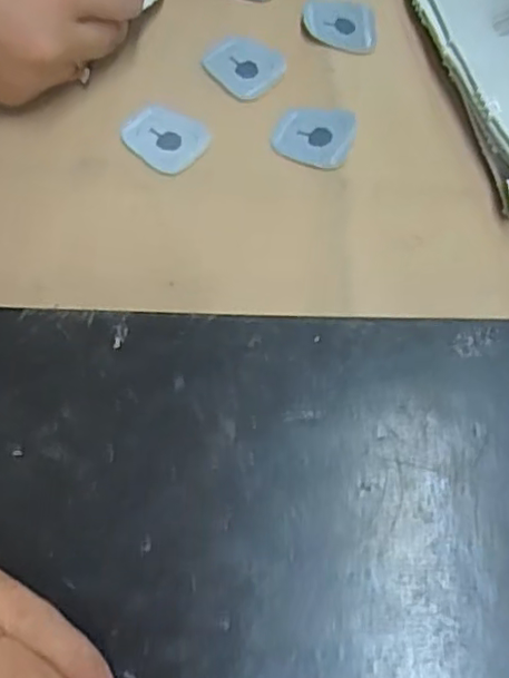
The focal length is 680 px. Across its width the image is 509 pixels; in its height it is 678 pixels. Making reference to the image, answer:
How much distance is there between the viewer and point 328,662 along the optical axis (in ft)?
0.674

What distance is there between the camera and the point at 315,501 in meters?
0.228

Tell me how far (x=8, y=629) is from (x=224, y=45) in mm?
284

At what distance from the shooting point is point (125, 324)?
26.2 centimetres

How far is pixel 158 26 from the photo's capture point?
0.366m

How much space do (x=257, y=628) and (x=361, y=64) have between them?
0.274 metres

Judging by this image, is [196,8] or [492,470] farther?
[196,8]

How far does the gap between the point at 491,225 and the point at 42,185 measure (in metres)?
0.204

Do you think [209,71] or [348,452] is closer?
[348,452]

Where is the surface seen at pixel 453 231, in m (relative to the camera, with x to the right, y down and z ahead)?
(0.091, -0.049, 0.305)

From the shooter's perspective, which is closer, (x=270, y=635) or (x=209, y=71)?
(x=270, y=635)

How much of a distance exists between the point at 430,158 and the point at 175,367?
163mm

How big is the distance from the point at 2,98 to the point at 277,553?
234 mm

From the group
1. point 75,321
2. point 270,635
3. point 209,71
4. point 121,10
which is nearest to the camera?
point 270,635

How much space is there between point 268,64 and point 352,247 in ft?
0.364

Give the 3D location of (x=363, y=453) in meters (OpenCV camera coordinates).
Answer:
(0.039, 0.041, 0.235)

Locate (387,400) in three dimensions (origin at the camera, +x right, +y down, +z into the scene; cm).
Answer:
(4.9, 2.3, 24.4)

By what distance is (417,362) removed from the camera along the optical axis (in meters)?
0.250

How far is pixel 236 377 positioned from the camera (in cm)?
25.1

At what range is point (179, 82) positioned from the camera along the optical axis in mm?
345

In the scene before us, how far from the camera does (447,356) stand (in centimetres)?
25.0

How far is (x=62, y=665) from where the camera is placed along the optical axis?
18.7cm

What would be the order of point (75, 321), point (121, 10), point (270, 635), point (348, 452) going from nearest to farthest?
point (270, 635), point (348, 452), point (75, 321), point (121, 10)
